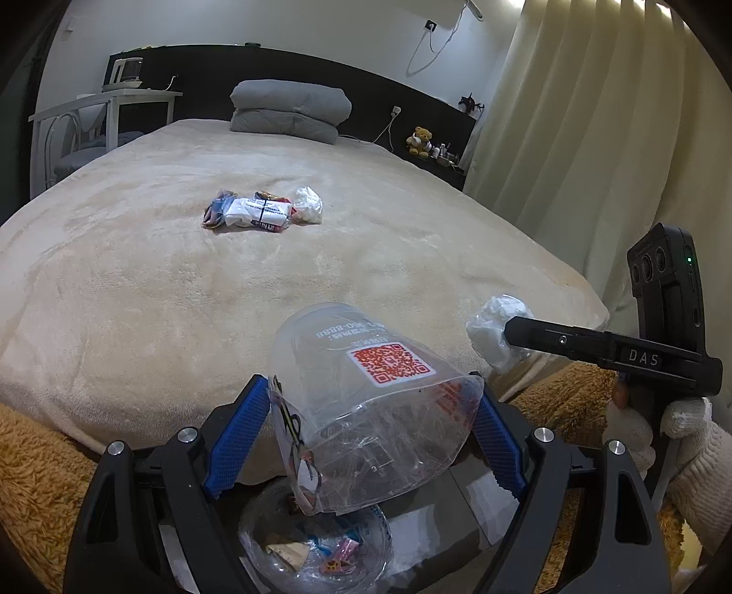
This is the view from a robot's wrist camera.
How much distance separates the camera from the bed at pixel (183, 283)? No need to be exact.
22 cm
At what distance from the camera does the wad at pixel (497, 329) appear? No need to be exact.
17 cm
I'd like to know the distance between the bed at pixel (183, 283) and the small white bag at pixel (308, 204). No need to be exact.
22 cm
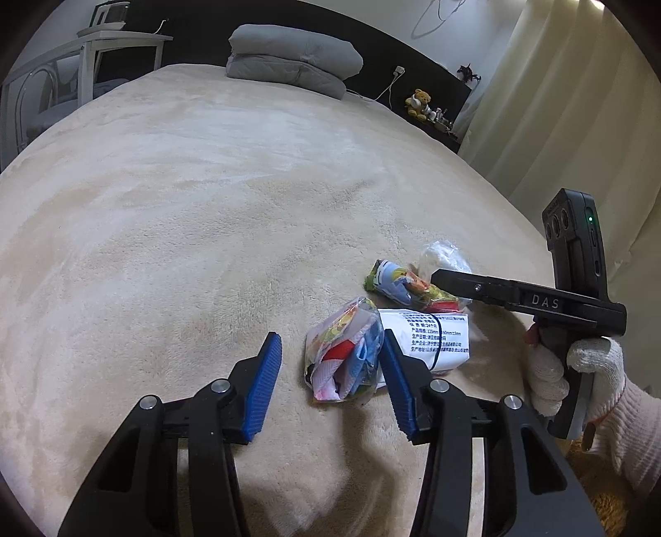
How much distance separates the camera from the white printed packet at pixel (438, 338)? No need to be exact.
13 cm
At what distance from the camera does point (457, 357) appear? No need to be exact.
14 cm
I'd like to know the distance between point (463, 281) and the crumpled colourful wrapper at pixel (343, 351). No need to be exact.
12 cm
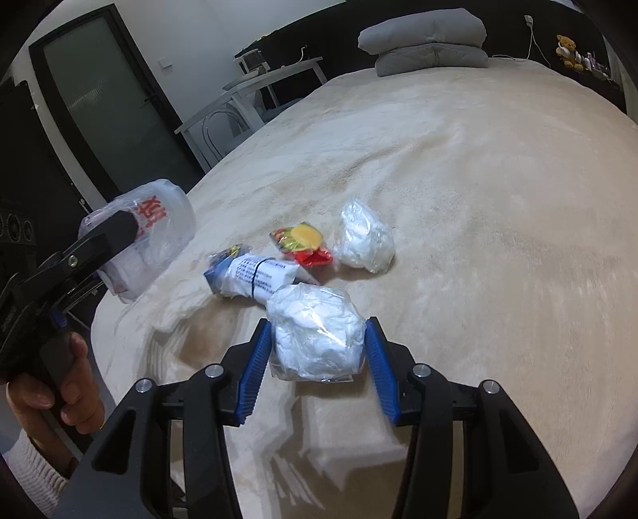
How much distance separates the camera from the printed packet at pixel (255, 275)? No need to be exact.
19 cm
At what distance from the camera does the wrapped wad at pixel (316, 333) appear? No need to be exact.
10 cm
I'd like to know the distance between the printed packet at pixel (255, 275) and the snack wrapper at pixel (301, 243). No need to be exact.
5 cm
